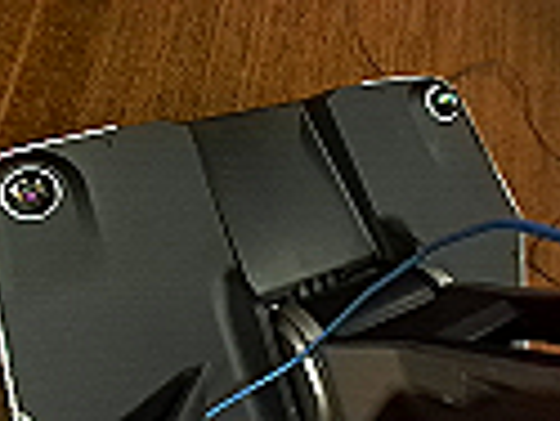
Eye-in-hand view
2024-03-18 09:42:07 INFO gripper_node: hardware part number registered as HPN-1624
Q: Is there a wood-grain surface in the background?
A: Yes, a brown one.
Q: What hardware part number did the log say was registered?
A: The log gives the hardware part number as HPN-1624.
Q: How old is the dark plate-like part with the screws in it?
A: The photo doesn't show how old that part is, so I can't tell.
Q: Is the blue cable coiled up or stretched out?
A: Stretched out in a gentle curve.
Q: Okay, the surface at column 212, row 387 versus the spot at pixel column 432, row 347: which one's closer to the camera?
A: Pretty sure it's the spot at pixel column 432, row 347.
